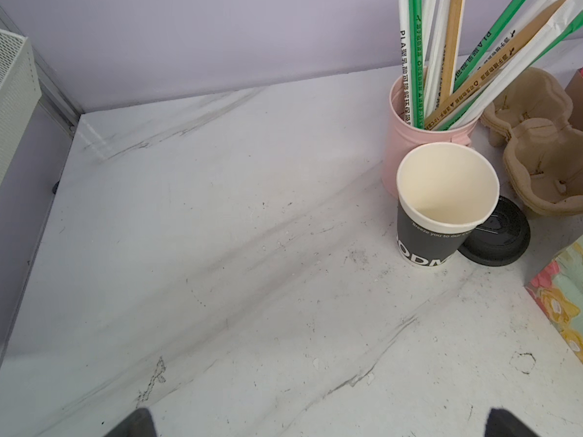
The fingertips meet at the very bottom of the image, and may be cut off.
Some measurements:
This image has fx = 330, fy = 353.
fingertips to the black lid near (496, 243):
33.6 centimeters
